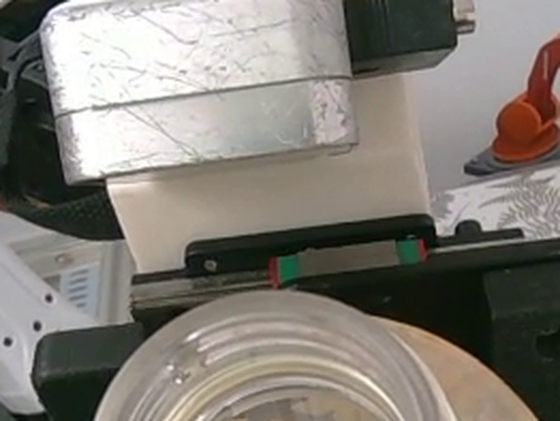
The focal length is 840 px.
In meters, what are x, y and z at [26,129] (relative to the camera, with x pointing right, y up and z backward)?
(-0.063, 0.020, -0.219)

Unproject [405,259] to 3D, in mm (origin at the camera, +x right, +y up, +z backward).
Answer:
(24, -9, -157)

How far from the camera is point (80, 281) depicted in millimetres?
785

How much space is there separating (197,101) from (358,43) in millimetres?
26

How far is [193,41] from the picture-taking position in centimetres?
11.8

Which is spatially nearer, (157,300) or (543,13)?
(157,300)

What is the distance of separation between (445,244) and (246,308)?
7.1cm

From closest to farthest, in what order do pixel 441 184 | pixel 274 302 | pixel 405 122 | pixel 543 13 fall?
pixel 274 302, pixel 405 122, pixel 543 13, pixel 441 184

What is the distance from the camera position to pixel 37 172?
0.22 m

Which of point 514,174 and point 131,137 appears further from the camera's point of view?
point 514,174

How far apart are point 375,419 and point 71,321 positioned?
41.9 centimetres

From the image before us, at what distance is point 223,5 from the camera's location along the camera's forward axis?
118mm

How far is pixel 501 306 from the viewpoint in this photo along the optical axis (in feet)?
0.48

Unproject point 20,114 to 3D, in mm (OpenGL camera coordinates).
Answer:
(-65, 23, -220)

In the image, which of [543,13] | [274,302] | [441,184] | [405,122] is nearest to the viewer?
[274,302]

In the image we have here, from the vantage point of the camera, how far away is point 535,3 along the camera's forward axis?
2.416 feet

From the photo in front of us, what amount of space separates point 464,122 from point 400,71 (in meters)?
0.69

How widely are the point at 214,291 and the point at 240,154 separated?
0.168ft

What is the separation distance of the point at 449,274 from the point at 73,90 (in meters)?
0.07

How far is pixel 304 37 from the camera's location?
116 millimetres

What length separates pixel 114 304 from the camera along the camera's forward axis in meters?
0.75

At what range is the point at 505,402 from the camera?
0.340 feet
